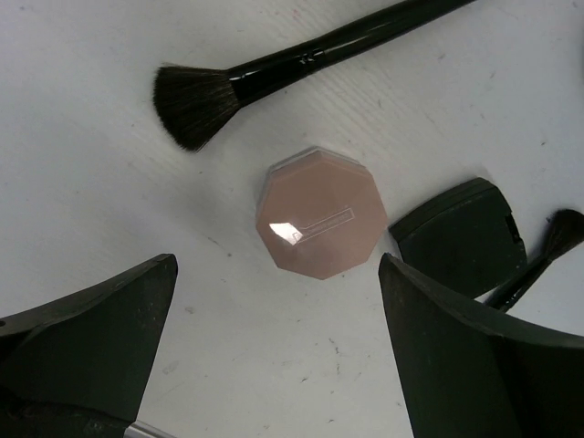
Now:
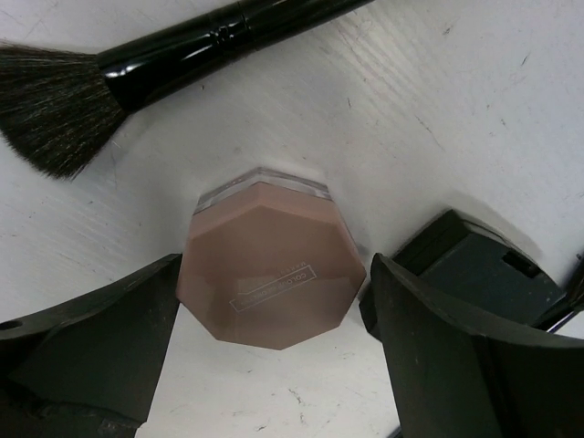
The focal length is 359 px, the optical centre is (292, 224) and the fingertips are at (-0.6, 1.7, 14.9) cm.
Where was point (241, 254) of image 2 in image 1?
[305, 197]
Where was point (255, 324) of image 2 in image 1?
[308, 255]
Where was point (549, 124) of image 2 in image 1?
[514, 118]
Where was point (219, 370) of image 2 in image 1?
[275, 318]
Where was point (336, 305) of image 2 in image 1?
[366, 242]
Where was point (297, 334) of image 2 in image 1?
[337, 265]
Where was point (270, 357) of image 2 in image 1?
[316, 307]
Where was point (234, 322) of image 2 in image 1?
[294, 252]
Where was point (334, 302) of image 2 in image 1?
[365, 239]
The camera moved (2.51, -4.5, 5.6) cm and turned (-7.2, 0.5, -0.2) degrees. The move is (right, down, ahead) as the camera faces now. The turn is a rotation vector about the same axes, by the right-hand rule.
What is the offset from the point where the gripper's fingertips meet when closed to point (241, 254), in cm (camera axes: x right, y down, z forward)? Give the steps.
Same point in image 1: (305, 197)
Lens distortion: small
Corrected for the turn = (305, 197) rotated by (7.2, -0.5, 0.2) degrees = (302, 151)
Disparity in y = 151 − 254 = -103 px
Pixels from centre = 151 − 224 = -73 px
Depth = (focal length × move down − pixels from centre × move ahead) / disparity = (359 × (-4.5) − (-73) × 5.6) / (-103) = (-1615.5 − (-408.8)) / (-103) = -1206.7 / (-103) = 11.7 cm
Right of the camera = (x − centre x) × depth / focal length = (241 − 292) × 11.7 / 359 = -1.7 cm
Down from the camera = (y − centre y) × depth / focal length = (254 − 224) × 11.7 / 359 = 1.0 cm
From the fingertips = (right, down, depth) − fingertips = (-1.7, 1.0, 11.7) − (-0.6, 1.7, 14.9) = (-1.1, -0.7, -3.2) cm
If I closed now, would that point be between the fingertips? no
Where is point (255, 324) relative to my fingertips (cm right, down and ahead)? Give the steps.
Same point in image 1: (308, 255)
Lens distortion: small
Corrected for the turn = (308, 255) rotated by (7.2, -0.5, 0.2) degrees = (305, 210)
Disparity in y = 210 − 324 = -114 px
Pixels from centre = 210 − 224 = -14 px
Depth = (focal length × move down − pixels from centre × move ahead) / disparity = (359 × (-4.5) − (-14) × 5.6) / (-114) = (-1615.5 − (-78.4)) / (-114) = -1537.1 / (-114) = 13.5 cm
Right of the camera = (x − centre x) × depth / focal length = (255 − 292) × 13.5 / 359 = -1.4 cm
Down from the camera = (y − centre y) × depth / focal length = (324 − 224) × 13.5 / 359 = 3.8 cm
From the fingertips = (right, down, depth) − fingertips = (-1.4, 3.8, 13.5) − (-0.6, 1.7, 14.9) = (-0.8, 2.1, -1.4) cm
If I closed now, would that point be between the fingertips? maybe
